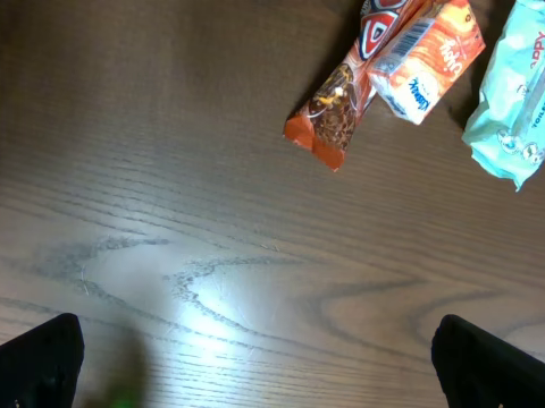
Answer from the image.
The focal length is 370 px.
[INFO] left/right shift for the teal packet seen at <544, 58>: Right: 20.0 cm.
[INFO] lateral correction for the orange packet seen at <430, 52>: Right.
[INFO] jaw tips to the orange packet seen at <430, 52> forward along the tool axis: 18.2 cm.
[INFO] axial distance tip to the teal packet seen at <544, 58>: 20.1 cm.
